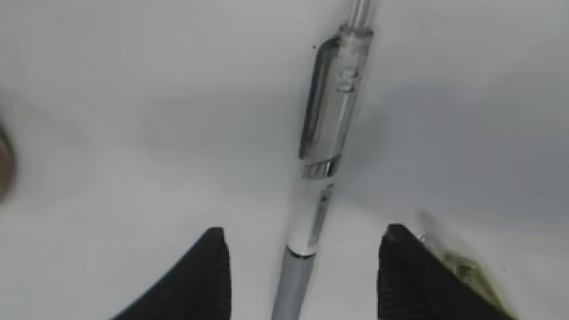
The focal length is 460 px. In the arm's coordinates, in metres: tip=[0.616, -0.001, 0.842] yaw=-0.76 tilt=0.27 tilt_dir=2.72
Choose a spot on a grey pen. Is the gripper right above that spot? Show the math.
Grey pen: pixel (319, 183)
Going straight down, the gripper lands at: (328, 162)
Gap right in the picture ≈ -0.002 m
Gap up in the picture ≈ -0.008 m
Picture right, in the arm's axes = (cos(yaw), sin(yaw)) = (cos(-0.76), sin(-0.76)) = (0.725, -0.689)
Picture up, in the arm's axes = (-sin(yaw), cos(yaw)) = (0.689, 0.725)
Move = gap right × picture right + gap up × picture up = -0.002 × (0.725, -0.689) + (-0.008) × (0.689, 0.725) = (-0.007, -0.004) m
New position = tip + move = (0.616, -0.001) + (-0.007, -0.004) = (0.609, -0.005) m
Length of the move = √((-0.007)² + (-0.004)²) = 0.008 m
Lined up (within 0.02 m)? 0.008 < 0.02, so yes
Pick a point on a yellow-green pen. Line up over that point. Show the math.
Yellow-green pen: pixel (464, 268)
Going straight down, the gripper lands at: (328, 162)
Gap right in the picture ≈ 0.049 m
Gap up in the picture ≈ -0.039 m
Picture right, in the arm's axes = (cos(yaw), sin(yaw)) = (cos(-0.76), sin(-0.76)) = (0.725, -0.689)
Picture up, in the arm's axes = (-sin(yaw), cos(yaw)) = (0.689, 0.725)
Move = gap right × picture right + gap up × picture up = 0.049 × (0.725, -0.689) + (-0.039) × (0.689, 0.725) = (0.009, -0.062) m
New position = tip + move = (0.616, -0.001) + (0.009, -0.062) = (0.625, -0.063) m
Length of the move = √(0.009² + (-0.062)²) = 0.063 m
Lined up to begin with (within 0.02 m)? 0.063 ≥ 0.02, so no
